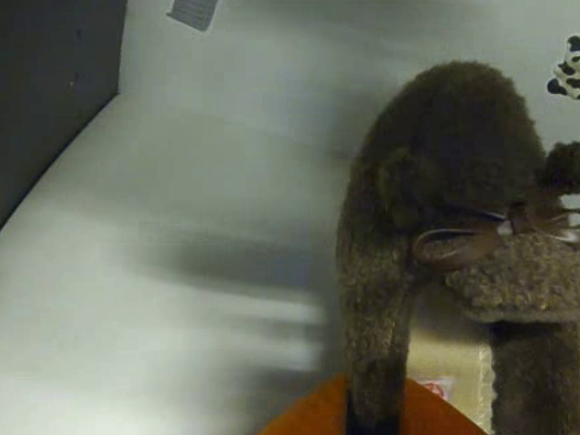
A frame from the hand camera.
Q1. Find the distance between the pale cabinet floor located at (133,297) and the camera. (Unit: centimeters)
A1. The pale cabinet floor located at (133,297) appears at a camera distance of 20.0 cm.

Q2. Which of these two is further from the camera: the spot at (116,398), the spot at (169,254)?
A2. Of the spot at (116,398) and the spot at (169,254), the more remote from the camera is the spot at (169,254).

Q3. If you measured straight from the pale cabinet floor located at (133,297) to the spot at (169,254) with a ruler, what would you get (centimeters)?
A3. Taking depth into account, the pale cabinet floor located at (133,297) and the spot at (169,254) are 3.4 cm apart.

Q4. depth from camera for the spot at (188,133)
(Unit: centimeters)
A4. The spot at (188,133) has a depth from the camera of 28.2 cm.

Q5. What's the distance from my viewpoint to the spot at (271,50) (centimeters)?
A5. The spot at (271,50) is at a depth of 25.5 cm.

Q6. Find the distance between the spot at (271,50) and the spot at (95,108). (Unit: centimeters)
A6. Between the spot at (271,50) and the spot at (95,108), the distance is 12.7 cm.

